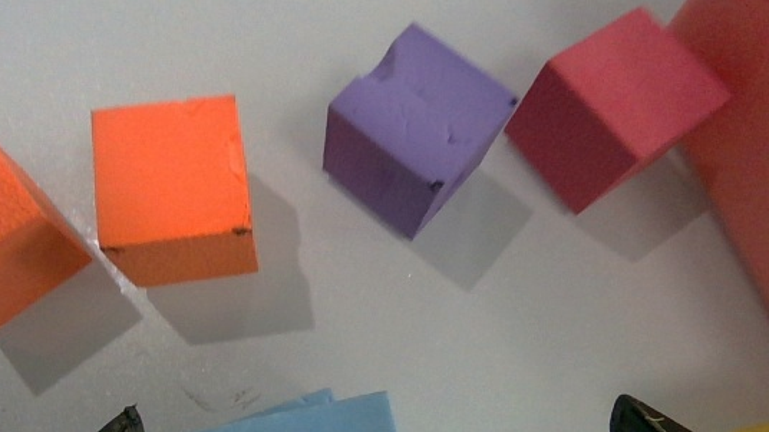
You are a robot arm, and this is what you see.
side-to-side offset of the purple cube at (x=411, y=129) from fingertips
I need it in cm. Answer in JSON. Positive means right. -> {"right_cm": 3.2}
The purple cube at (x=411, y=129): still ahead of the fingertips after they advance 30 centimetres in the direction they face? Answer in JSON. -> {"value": false}
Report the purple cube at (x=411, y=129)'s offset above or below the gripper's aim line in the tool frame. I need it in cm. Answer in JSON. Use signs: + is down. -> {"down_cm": -0.8}
